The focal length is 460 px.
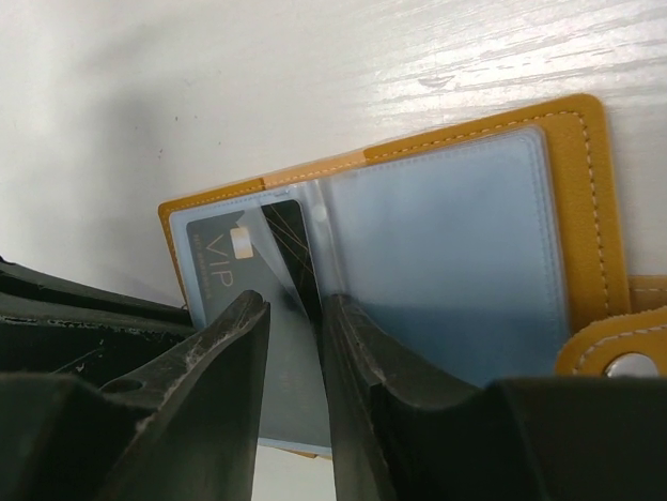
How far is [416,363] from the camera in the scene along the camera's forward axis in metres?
0.090

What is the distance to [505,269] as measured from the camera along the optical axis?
0.394 ft

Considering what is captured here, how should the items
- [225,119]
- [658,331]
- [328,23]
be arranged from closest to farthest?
[658,331] < [328,23] < [225,119]

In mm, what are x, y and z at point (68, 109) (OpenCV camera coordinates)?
(-137, -73, 228)

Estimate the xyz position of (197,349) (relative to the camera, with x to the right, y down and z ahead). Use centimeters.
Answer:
(-2.8, 2.1, 9.4)

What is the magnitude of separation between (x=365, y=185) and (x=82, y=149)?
0.549 ft

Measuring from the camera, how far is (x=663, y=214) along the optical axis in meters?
0.105

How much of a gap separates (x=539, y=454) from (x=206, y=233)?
15.8 cm

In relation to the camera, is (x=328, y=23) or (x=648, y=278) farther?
(x=328, y=23)

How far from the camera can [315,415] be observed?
0.165 metres

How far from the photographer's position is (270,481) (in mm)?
197

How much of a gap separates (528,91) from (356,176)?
0.051 metres

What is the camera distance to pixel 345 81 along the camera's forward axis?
14.0 centimetres

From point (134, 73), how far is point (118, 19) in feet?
0.080

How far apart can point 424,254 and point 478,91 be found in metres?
0.045

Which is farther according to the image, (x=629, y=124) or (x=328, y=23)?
(x=328, y=23)

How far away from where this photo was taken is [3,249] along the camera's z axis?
1.011ft

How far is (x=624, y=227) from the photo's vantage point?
0.358 feet

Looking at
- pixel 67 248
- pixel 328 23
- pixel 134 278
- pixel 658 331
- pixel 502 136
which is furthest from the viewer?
pixel 67 248

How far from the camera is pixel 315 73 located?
5.73 inches

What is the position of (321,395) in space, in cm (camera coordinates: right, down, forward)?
(-0.5, 5.1, 16.2)

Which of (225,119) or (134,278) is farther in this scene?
(134,278)

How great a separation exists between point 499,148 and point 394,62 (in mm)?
39
